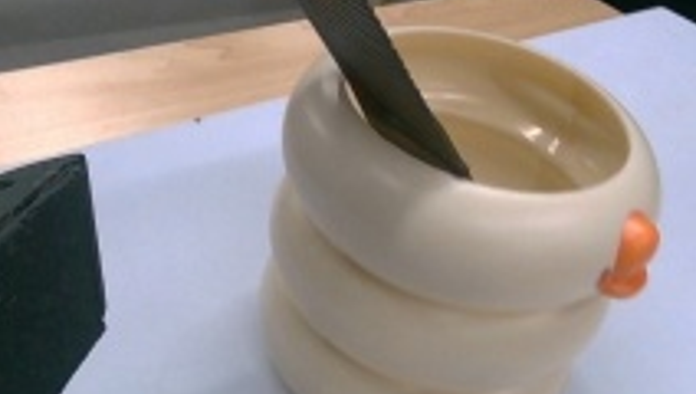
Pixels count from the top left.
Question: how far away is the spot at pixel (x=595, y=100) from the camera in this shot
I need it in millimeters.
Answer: The camera is 202 millimeters from the spot at pixel (x=595, y=100).

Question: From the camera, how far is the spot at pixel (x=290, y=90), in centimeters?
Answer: Roughly 40 centimeters from the viewpoint.

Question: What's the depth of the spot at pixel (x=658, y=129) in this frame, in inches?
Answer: Around 16 inches.

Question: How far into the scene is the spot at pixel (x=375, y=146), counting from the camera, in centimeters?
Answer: Depth: 16 centimeters.

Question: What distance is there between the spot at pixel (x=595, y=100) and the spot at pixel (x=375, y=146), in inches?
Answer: I get 3 inches.

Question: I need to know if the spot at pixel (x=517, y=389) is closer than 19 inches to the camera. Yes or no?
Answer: Yes.

